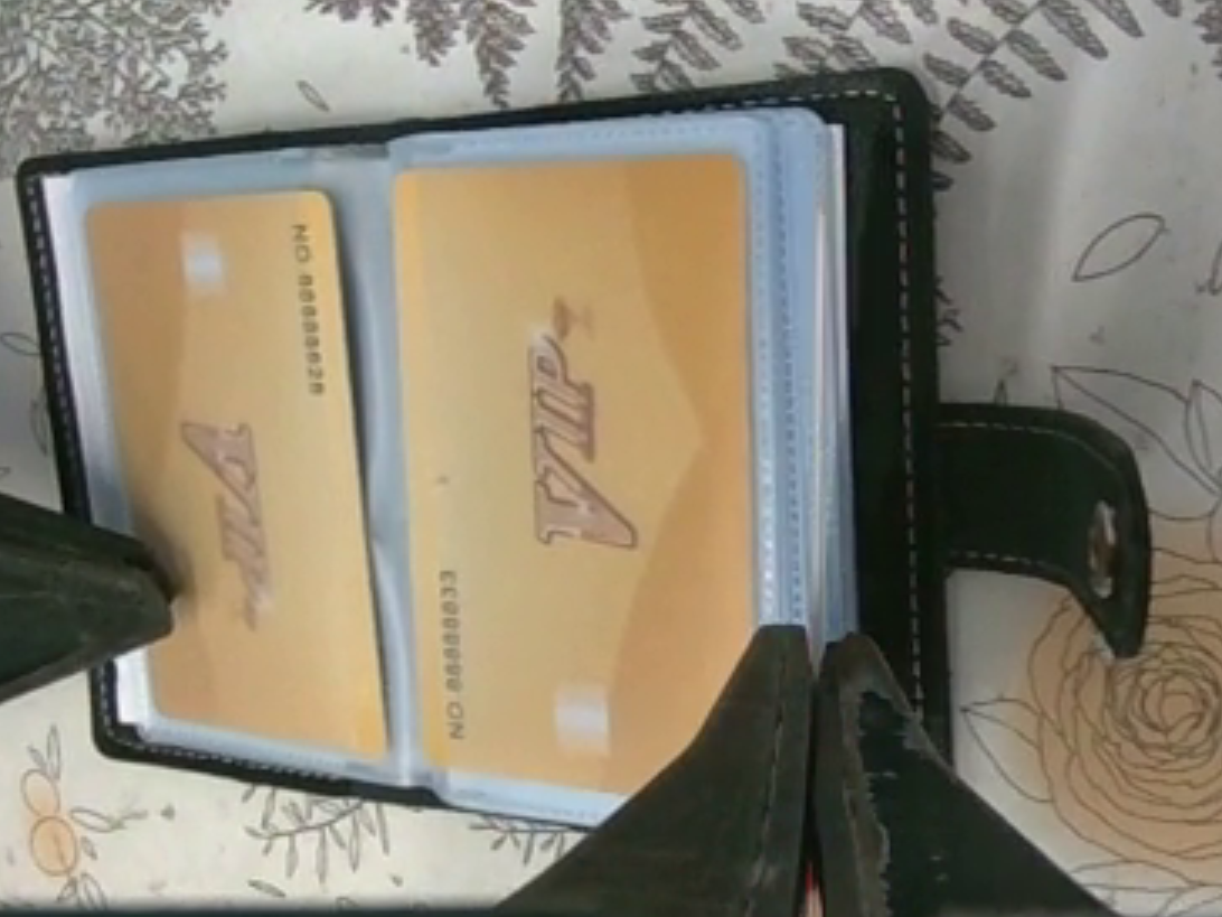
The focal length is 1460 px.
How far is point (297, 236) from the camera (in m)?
0.210
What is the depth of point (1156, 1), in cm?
17.1
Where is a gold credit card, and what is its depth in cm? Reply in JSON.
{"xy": [569, 260], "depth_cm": 19.1}
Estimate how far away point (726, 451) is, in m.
0.186
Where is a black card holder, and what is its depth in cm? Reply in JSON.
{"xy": [995, 488], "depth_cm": 18.5}
